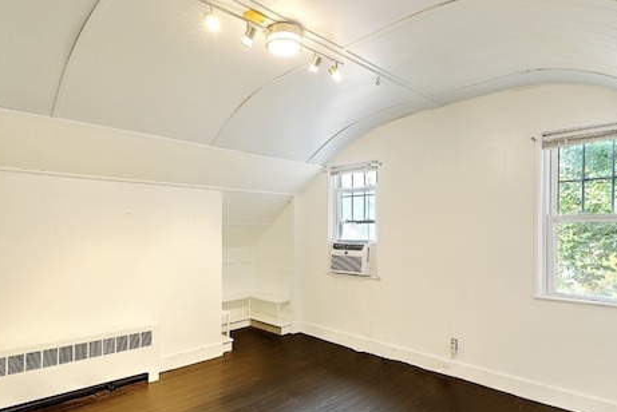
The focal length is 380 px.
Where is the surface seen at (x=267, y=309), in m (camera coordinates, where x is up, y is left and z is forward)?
(-1.47, 0.58, 5.20)

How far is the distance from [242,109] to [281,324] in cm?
292

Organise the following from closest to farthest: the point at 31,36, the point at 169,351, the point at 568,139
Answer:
the point at 31,36
the point at 568,139
the point at 169,351

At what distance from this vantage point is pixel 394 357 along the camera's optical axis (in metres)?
3.96

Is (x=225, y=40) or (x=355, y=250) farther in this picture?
(x=355, y=250)

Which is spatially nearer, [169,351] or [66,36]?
[66,36]

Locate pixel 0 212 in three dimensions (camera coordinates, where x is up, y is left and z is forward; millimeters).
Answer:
(-54, 2403, 2925)

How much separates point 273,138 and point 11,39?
82.7 inches

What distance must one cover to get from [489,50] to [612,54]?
26.1 inches

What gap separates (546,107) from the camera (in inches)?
123

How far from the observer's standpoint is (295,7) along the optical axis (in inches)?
82.0

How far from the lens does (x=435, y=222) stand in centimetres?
375

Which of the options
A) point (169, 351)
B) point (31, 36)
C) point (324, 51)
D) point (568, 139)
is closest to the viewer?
point (31, 36)

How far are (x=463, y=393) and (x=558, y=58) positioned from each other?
267cm

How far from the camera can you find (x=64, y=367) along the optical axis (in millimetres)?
2920

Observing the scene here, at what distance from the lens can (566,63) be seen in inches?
105

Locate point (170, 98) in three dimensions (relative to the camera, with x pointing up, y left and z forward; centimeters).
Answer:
(79, 102, 284)

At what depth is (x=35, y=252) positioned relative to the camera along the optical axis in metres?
3.06

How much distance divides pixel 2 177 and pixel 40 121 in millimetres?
679

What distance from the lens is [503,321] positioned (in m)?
3.26

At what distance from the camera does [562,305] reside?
9.77ft

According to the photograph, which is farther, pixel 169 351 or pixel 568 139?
pixel 169 351

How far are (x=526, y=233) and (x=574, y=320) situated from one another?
0.76 meters
